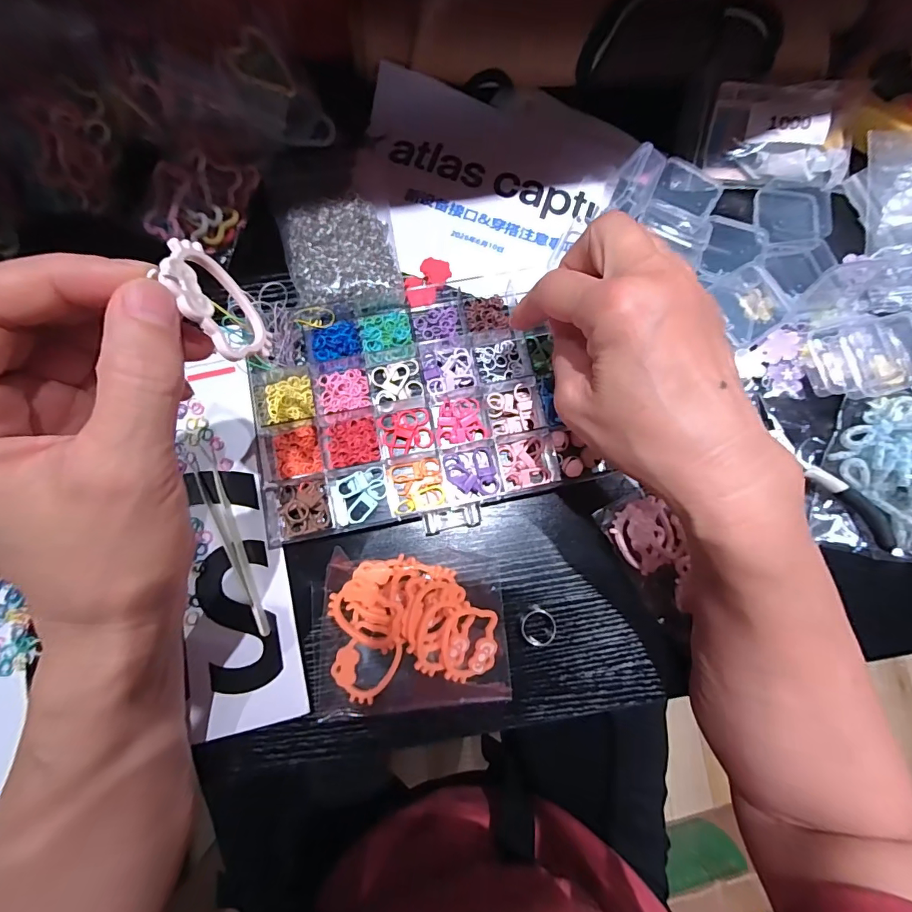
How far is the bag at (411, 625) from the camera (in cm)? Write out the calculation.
Opposite edges: (313, 634), (506, 634)
Real span across the line of sight ~ 11.0 cm
Apparent span = 506 - 313 = 193 px
Focal length ~ 450 px
Depth = focal length * real span / apparent span = 450 * 11.0 / 193 = 25.6 cm
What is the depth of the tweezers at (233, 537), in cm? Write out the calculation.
Opposite edges: (196, 439), (259, 634)
Real span across the line of sight ~ 12.1 cm
Apparent span = sqrt((259 - 196)**2 + (634 - 439)**2) = 205 px
Depth = focal length * real span / apparent span = 450 * 12.1 / 205 = 26.6 cm
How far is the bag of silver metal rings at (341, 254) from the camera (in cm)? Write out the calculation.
Opposite edges: (334, 199), (358, 312)
Real span across the line of sight ~ 7.7 cm
Apparent span = sqrt((358 - 334)**2 + (312 - 199)**2) = 116 px
Depth = focal length * real span / apparent span = 450 * 7.7 / 116 = 29.9 cm
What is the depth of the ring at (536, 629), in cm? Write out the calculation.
Opposite edges: (537, 605), (537, 648)
Real span across the line of sight ~ 2.5 cm
Apparent span = 648 - 605 = 43 px
Depth = focal length * real span / apparent span = 450 * 2.5 / 43 = 26.2 cm
